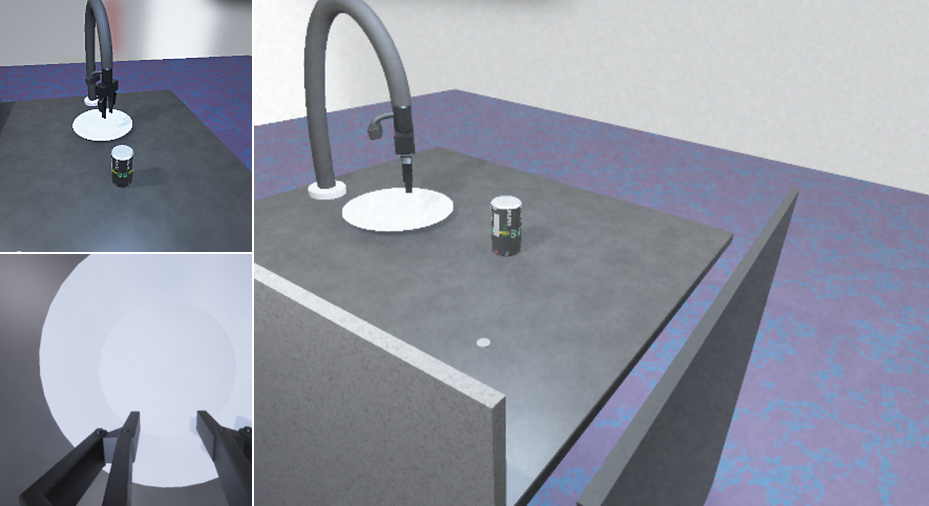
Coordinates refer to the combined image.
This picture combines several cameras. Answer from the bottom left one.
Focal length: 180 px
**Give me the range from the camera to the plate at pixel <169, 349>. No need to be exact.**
~192mm

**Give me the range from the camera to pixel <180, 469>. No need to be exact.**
~200mm

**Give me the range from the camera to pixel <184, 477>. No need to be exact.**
~198mm

